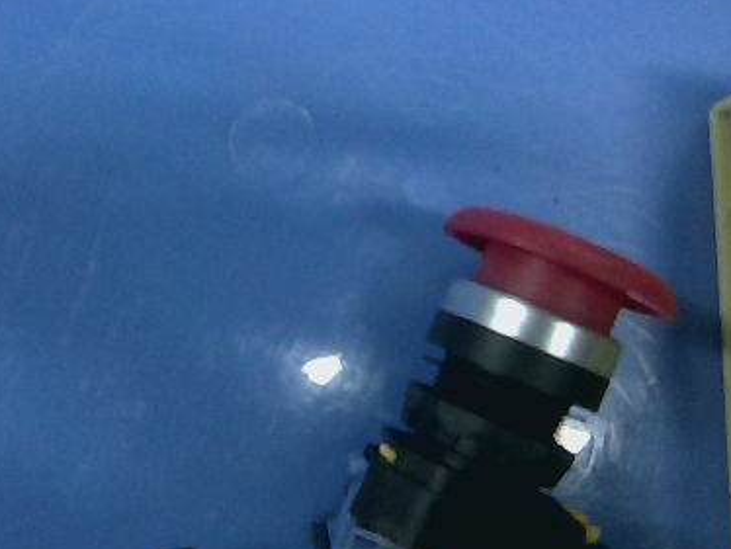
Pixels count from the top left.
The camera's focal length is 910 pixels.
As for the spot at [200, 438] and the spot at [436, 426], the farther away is the spot at [200, 438].
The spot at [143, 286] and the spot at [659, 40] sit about 0.106 m from each other.
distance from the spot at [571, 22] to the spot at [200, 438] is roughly 0.102 m
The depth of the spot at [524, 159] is 0.169 m.
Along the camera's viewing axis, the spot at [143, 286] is 0.161 m out.
